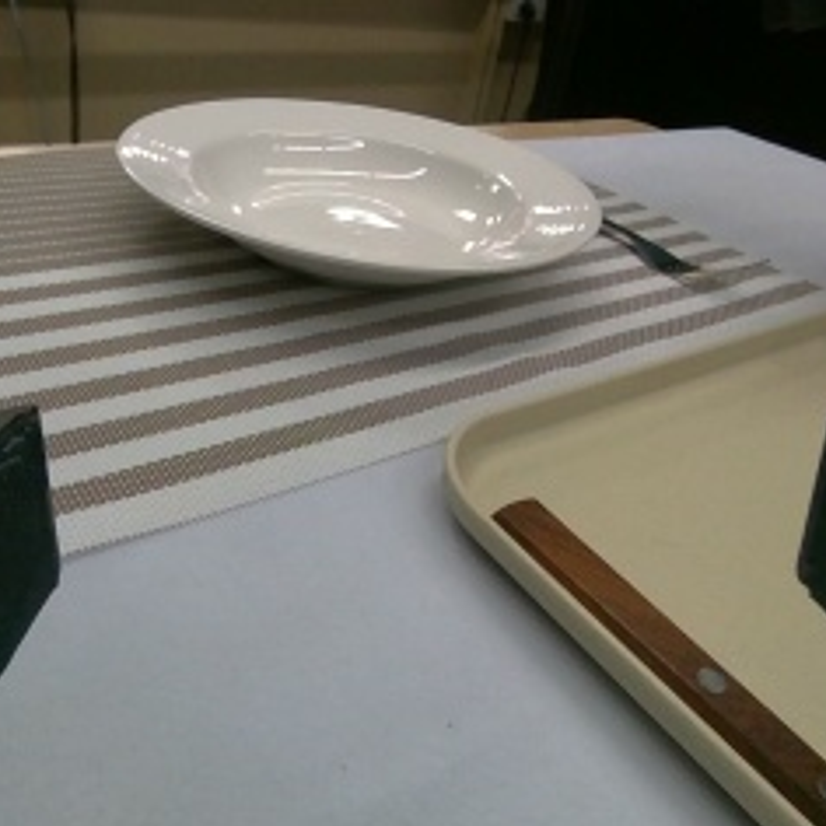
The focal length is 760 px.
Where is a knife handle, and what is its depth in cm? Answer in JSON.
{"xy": [715, 694], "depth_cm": 15.7}
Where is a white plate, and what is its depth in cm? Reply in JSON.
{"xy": [379, 197], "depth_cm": 39.2}
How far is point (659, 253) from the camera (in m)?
0.395
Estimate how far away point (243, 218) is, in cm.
33.6
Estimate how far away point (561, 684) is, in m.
0.170
